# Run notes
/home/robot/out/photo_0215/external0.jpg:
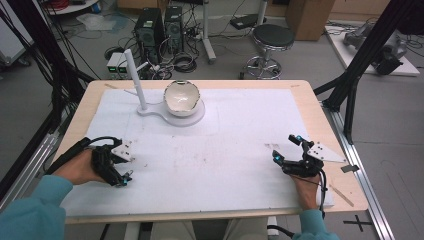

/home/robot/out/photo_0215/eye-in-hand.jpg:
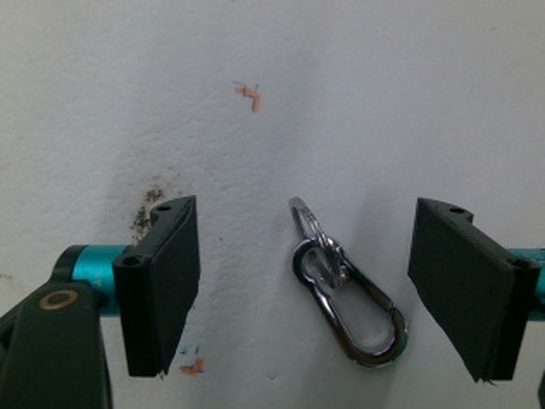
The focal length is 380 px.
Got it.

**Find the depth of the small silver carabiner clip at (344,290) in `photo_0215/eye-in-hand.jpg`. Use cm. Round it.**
13

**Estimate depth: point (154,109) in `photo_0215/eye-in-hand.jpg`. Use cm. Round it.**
13

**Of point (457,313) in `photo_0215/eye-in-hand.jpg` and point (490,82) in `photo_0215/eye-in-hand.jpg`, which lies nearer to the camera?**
point (457,313) in `photo_0215/eye-in-hand.jpg`

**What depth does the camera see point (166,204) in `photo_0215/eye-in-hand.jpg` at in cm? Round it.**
10

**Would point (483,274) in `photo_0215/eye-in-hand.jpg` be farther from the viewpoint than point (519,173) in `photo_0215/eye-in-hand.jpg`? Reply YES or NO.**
NO

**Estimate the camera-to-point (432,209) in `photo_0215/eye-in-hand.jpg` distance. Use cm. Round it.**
9

